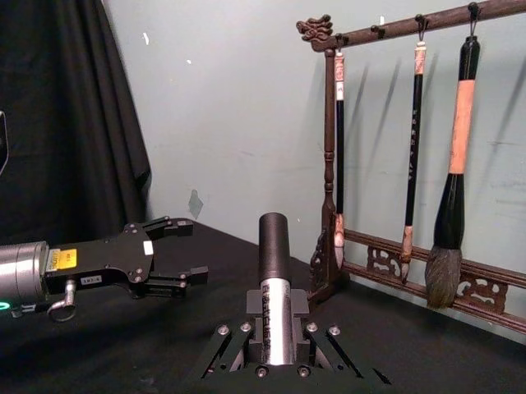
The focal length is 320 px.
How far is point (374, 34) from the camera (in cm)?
32.6
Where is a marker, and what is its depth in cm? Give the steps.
Location: (274, 283)
Endpoints: (260, 289), (290, 288)
Size in the image = √((290 − 260)² + (289 − 288)²) = 30 px
Actual size ≈ 1.4 cm
Distance = focal length × actual size ÷ size in the image = 320 × 1.4 ÷ 30 = 14.9 cm
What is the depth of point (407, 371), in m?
0.326
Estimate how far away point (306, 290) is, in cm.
48.2
